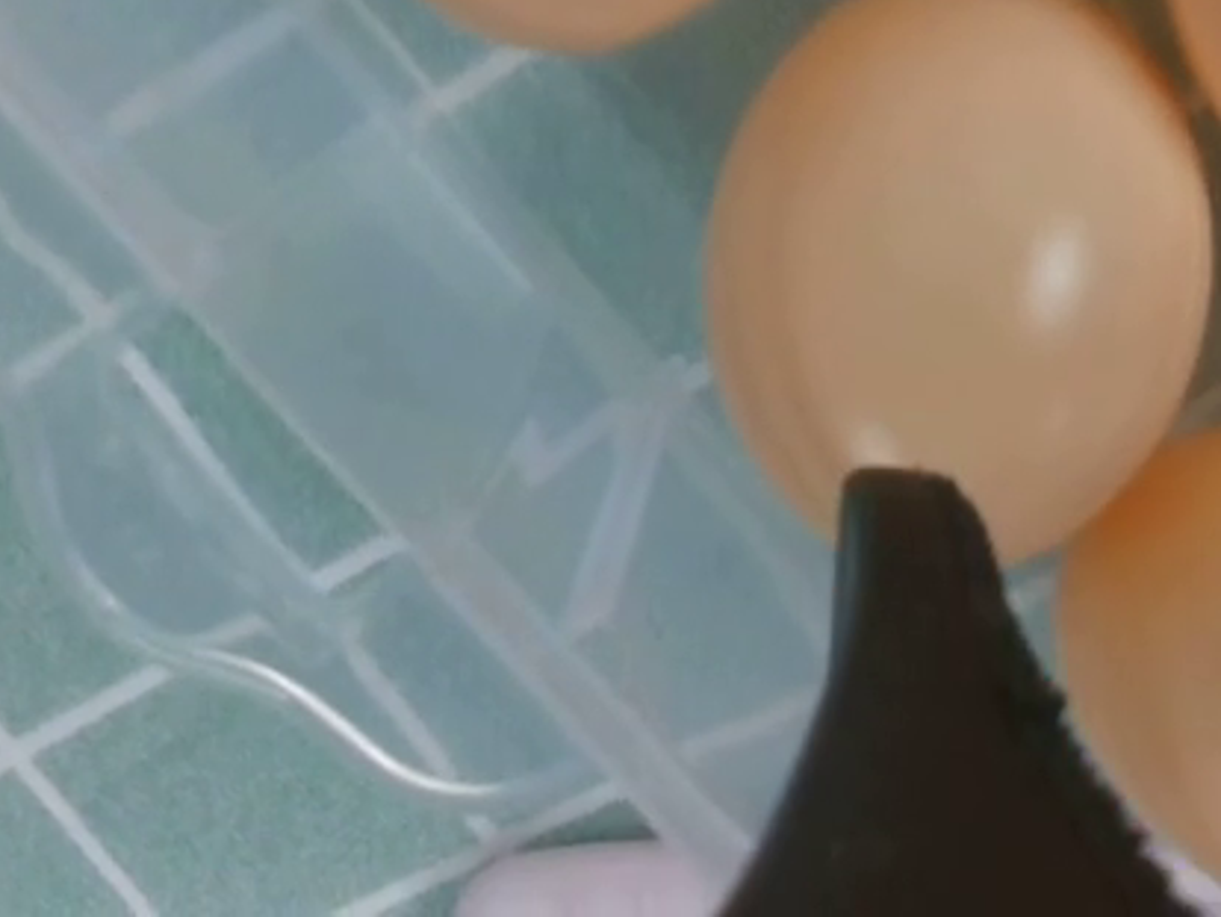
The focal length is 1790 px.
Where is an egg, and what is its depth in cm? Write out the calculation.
Position in the image: (959, 255)
Edges: (716, 210), (1206, 302)
Apparent span = √((1206 - 716)² + (302 - 210)²) = 499 px
True span ≈ 4.0 cm
Depth = focal length · true span / apparent span = 1790 · 4.0 / 499 = 14.3 cm
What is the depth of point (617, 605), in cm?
14.8
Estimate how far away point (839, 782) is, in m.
0.075
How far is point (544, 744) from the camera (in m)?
0.209
